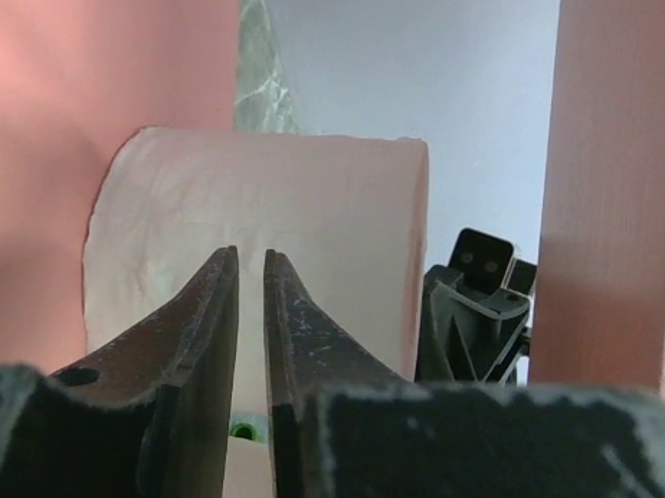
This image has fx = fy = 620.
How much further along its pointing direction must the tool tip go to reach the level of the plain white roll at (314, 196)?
That'd be 37 mm.
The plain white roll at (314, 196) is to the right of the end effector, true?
Yes
